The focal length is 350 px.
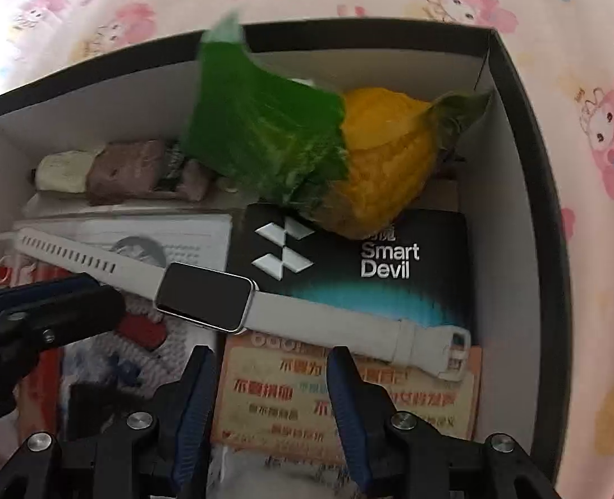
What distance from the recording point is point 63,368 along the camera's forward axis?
0.465ft

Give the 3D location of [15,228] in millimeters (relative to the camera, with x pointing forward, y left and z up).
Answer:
(175, 197, 17)

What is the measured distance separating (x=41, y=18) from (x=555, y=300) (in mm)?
542

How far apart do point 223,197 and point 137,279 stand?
0.189 ft

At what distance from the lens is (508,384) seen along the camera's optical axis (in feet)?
0.320

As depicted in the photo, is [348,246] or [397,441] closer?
[397,441]

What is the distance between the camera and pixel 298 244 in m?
0.149

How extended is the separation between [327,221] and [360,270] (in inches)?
1.01

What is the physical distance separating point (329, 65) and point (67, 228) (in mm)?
166

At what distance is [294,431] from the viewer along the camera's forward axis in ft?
0.405

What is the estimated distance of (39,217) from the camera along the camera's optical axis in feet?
0.579

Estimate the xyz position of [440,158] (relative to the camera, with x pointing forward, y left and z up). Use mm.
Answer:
(129, -54, 37)

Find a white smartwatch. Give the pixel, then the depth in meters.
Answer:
(206, 296), 0.138 meters

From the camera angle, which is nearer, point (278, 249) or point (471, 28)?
point (471, 28)

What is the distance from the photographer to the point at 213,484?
0.118 meters

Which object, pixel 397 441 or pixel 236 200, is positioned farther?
pixel 236 200

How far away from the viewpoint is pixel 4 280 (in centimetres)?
14.8

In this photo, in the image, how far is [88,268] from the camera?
0.150m
